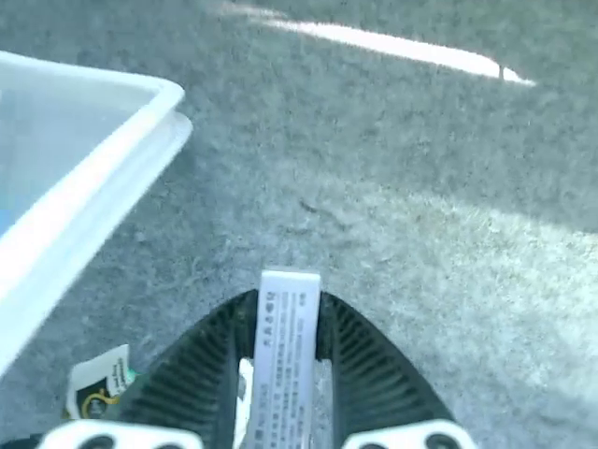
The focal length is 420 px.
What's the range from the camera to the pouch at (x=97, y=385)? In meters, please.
about 0.217 meters
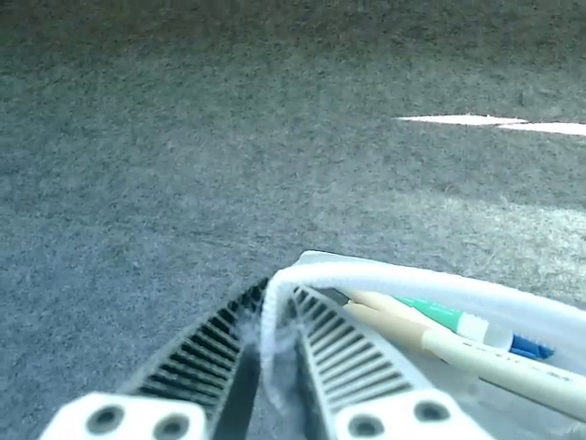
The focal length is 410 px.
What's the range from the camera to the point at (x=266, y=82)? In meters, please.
about 0.363 meters
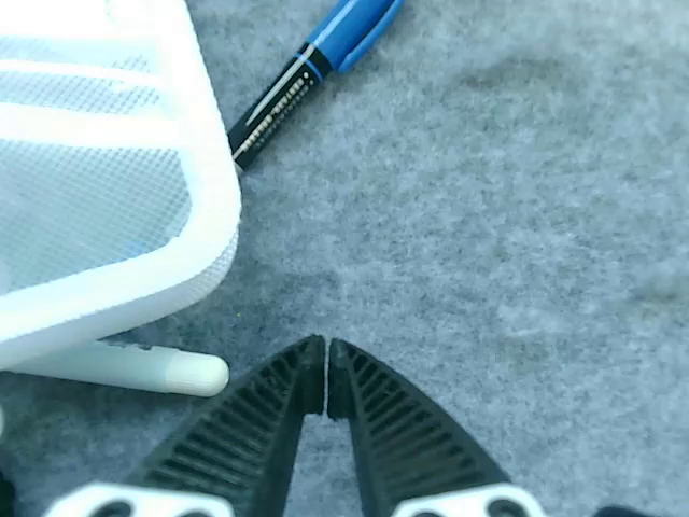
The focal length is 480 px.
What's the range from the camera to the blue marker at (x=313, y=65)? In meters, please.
about 0.144 meters
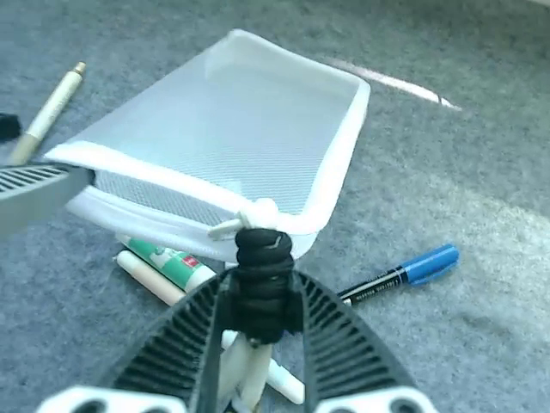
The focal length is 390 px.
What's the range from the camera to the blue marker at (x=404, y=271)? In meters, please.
about 0.248 meters
